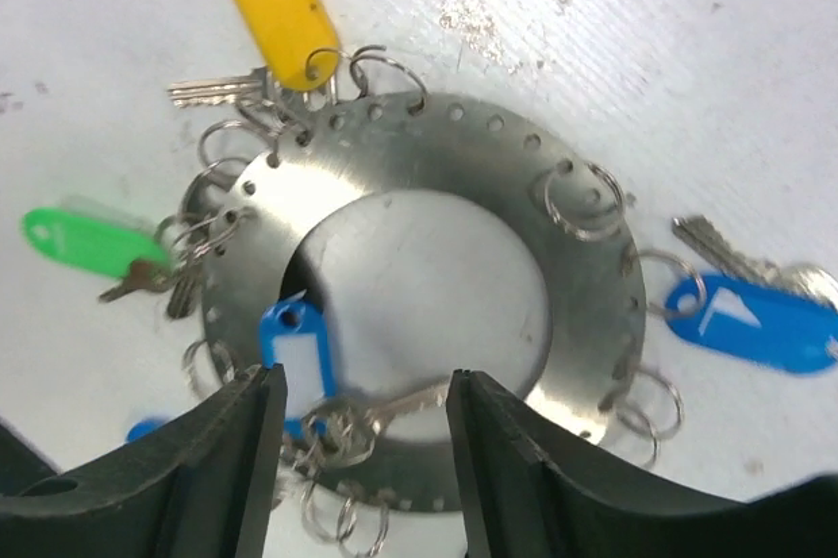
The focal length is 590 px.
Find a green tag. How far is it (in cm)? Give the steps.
Position in the image: (88, 243)
Edge pixels: (24, 226), (167, 265)
Span in pixels = √((167 - 24)² + (265 - 226)²) = 148 px
Physical span ≈ 4.8 cm
Depth = focal length · physical span / span in pixels = 590 · 4.8 / 148 = 19.1 cm
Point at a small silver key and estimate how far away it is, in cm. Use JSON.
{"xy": [148, 277], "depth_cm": 19.6}
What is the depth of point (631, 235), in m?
0.168
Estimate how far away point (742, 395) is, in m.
0.176
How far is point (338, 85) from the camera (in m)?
0.170
